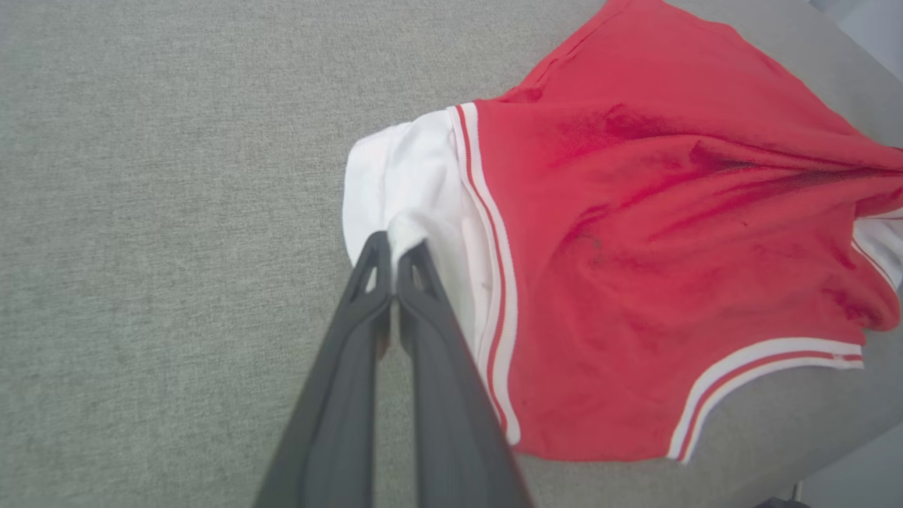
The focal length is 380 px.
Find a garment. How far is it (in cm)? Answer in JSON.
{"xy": [665, 214], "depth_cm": 20.7}
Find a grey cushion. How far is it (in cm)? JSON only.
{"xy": [156, 83], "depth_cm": 21.0}
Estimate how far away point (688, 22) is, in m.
0.304
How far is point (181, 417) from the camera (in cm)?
14.4
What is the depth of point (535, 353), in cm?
16.6
